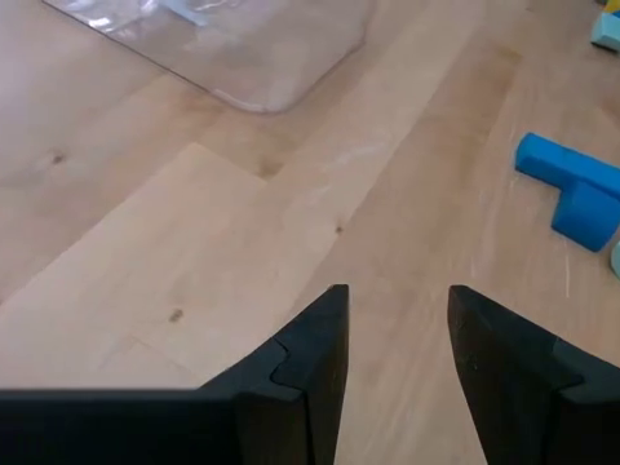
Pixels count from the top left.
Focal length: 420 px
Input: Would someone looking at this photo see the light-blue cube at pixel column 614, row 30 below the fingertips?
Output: no
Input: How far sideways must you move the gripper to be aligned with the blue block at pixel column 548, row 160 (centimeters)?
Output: 10.8 centimeters to the right
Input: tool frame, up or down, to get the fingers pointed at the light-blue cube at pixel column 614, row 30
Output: up
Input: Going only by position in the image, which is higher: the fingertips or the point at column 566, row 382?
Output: the fingertips
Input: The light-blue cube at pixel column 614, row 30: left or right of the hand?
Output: right
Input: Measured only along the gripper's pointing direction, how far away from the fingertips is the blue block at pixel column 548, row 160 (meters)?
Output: around 0.165 meters
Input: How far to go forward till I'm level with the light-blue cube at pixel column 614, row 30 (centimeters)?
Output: around 33.3 centimeters
